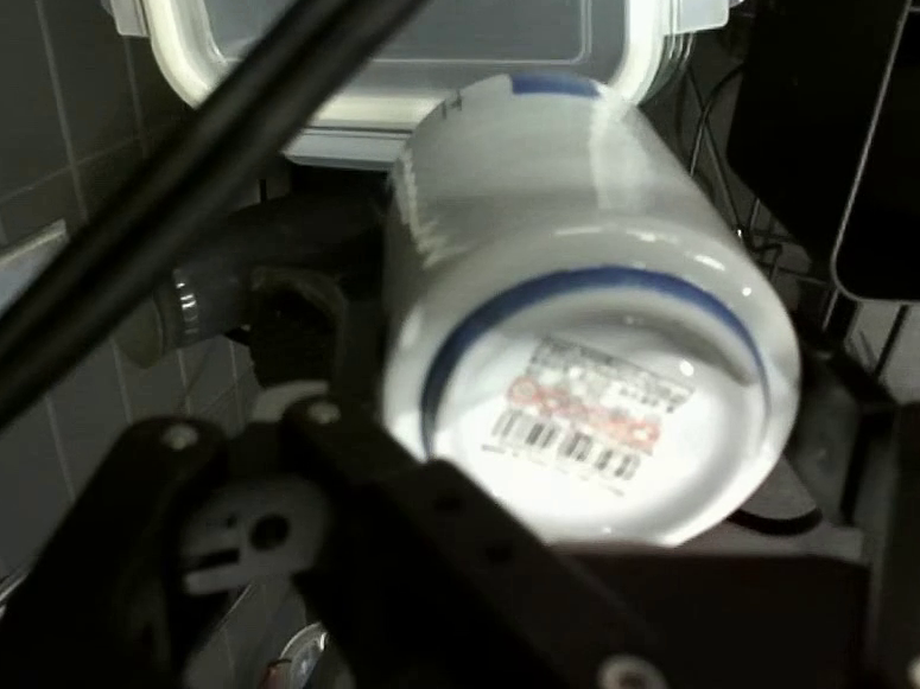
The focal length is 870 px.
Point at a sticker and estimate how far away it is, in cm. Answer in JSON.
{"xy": [589, 402], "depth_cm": 14.2}
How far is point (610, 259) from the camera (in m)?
0.14
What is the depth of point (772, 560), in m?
0.10
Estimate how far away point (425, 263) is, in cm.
14.4
